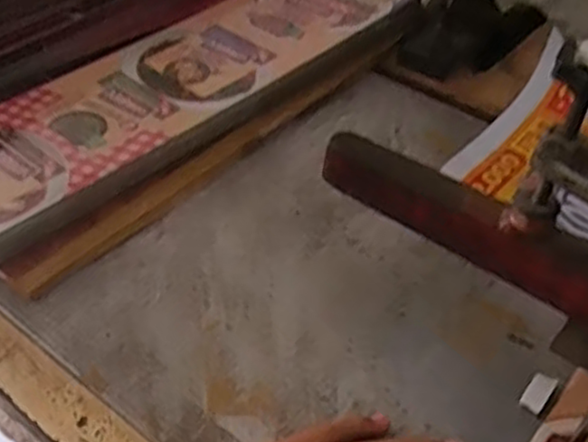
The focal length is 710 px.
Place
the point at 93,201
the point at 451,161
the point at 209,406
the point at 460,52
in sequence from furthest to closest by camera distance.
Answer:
the point at 460,52 > the point at 451,161 > the point at 93,201 > the point at 209,406

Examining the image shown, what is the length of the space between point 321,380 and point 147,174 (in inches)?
7.95

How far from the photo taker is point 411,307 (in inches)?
18.30

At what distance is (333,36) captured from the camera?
65.2cm

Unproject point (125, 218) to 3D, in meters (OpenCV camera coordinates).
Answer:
(-0.119, -0.002, 0.490)

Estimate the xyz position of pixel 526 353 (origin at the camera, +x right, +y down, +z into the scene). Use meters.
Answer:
(0.144, 0.083, 0.451)

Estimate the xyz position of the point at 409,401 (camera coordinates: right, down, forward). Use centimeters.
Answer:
(6.7, 10.5, 41.2)

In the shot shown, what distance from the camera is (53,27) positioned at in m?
0.601

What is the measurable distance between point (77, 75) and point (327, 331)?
0.308 metres

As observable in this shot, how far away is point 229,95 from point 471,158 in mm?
200

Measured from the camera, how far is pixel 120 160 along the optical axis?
50.2 cm

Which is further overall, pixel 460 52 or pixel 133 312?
pixel 460 52

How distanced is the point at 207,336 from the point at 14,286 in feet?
0.430

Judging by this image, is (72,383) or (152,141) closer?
(72,383)

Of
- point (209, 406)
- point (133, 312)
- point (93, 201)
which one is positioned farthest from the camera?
point (93, 201)

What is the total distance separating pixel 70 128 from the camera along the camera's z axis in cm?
52.8

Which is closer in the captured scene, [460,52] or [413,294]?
[413,294]

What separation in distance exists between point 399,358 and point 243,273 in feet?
0.377

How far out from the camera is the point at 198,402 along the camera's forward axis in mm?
396

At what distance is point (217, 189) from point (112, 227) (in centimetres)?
8.8

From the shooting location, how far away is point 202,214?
1.668 feet

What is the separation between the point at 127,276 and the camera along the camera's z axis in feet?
1.503

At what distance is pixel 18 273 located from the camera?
1.470 ft
